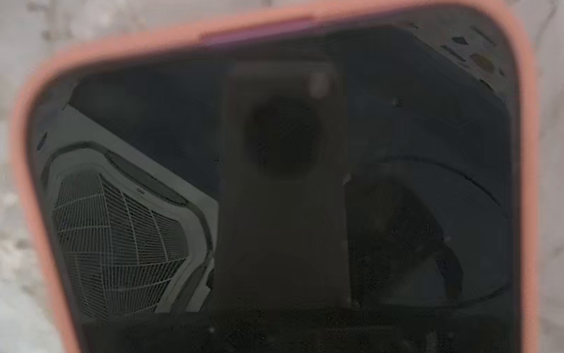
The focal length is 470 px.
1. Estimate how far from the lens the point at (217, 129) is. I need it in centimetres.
6.8 cm
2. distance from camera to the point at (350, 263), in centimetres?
6.9 cm
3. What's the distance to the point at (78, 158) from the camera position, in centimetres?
6.8 cm
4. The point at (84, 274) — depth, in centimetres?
7.0 cm
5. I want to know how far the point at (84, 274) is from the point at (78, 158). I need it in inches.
0.6 in
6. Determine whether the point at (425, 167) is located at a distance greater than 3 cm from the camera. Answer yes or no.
Yes
